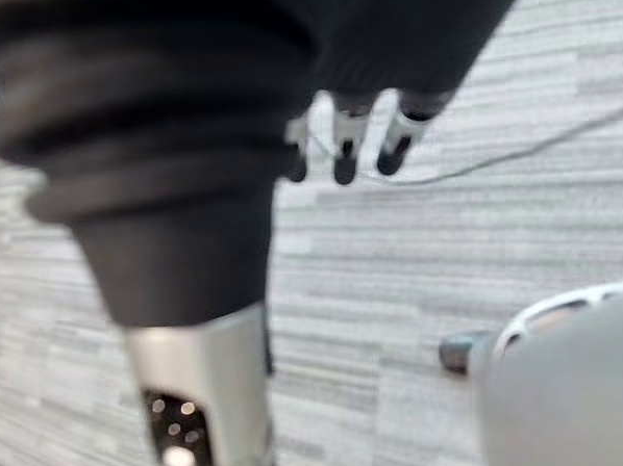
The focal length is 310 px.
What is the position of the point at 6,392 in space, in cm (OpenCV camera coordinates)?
(-108.2, 56.7, 101.9)

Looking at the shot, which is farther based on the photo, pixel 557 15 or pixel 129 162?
pixel 557 15

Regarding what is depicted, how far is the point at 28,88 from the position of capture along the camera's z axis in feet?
0.118

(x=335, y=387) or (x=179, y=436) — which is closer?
(x=179, y=436)

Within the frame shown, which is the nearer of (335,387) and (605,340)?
(605,340)

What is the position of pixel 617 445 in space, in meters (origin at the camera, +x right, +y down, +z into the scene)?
(0.137, 0.095, 0.137)

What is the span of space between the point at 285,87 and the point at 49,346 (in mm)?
1342

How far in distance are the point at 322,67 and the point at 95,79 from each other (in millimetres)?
44

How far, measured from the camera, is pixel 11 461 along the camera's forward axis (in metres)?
0.924

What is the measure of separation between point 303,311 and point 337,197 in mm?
269

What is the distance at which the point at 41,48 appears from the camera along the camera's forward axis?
0.113ft

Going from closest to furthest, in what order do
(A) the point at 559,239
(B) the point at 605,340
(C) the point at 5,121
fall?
(C) the point at 5,121, (B) the point at 605,340, (A) the point at 559,239

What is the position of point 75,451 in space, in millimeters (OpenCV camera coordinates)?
(-677, 630, 829)

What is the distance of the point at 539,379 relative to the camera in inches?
7.72

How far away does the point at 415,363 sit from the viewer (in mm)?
574

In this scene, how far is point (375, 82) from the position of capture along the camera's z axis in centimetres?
8.7

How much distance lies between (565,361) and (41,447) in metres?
1.346

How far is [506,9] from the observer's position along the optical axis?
79 millimetres

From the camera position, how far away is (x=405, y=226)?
646 millimetres

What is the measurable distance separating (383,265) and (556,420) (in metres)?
0.472

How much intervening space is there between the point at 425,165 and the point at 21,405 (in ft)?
4.735

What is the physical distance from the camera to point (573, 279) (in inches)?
20.75

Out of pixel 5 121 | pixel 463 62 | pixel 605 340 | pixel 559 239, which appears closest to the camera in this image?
pixel 5 121
